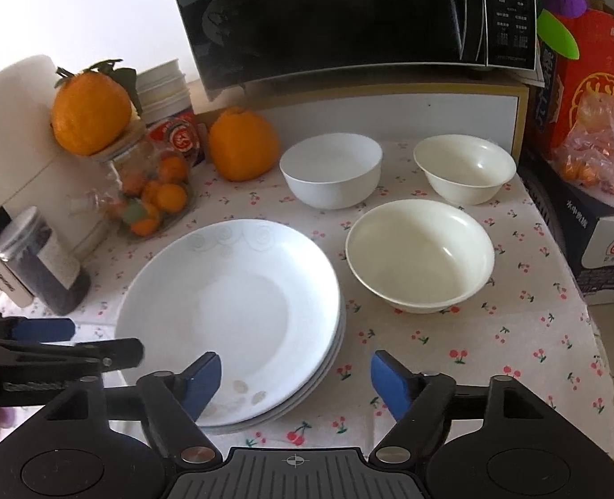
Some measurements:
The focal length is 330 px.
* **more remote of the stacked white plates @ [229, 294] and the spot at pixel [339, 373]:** the stacked white plates @ [229, 294]
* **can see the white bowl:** yes
